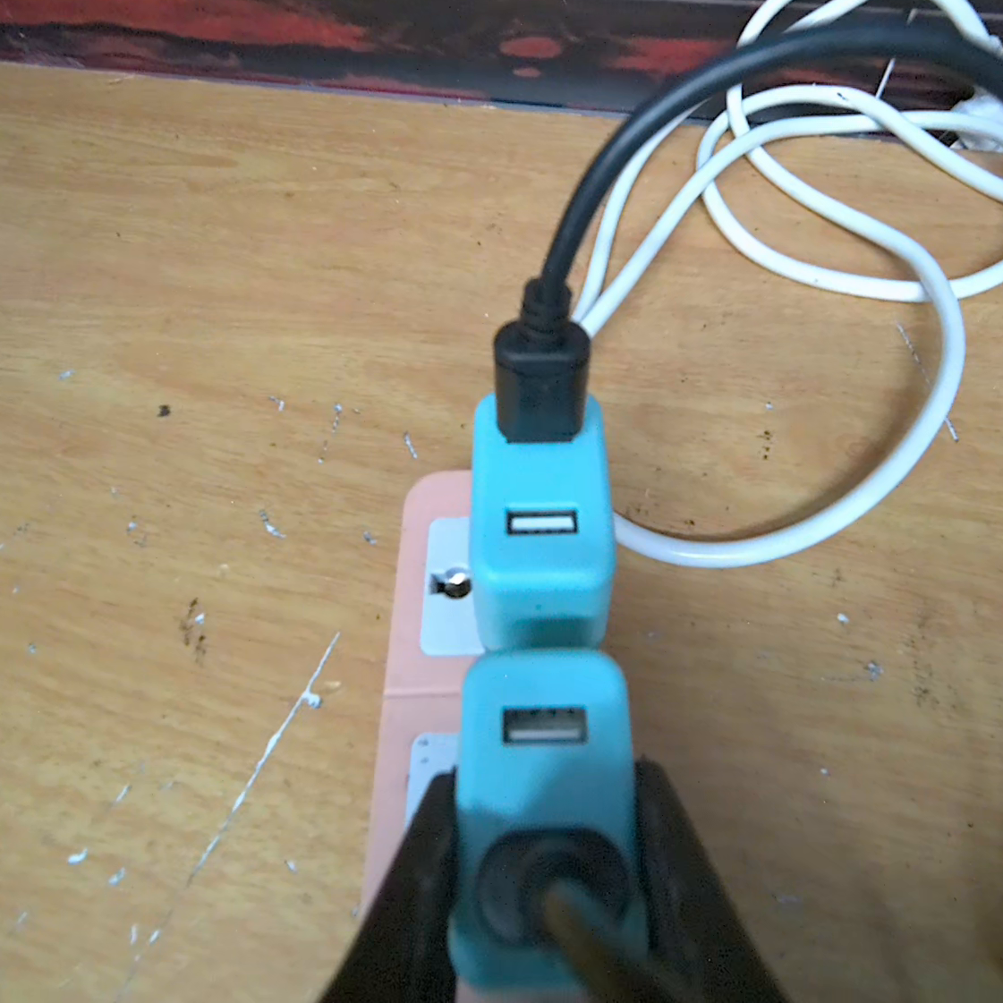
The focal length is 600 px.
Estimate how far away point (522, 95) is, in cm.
33.6
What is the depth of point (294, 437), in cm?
21.0
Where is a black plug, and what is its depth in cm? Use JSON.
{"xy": [544, 341], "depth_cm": 9.8}
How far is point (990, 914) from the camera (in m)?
0.134
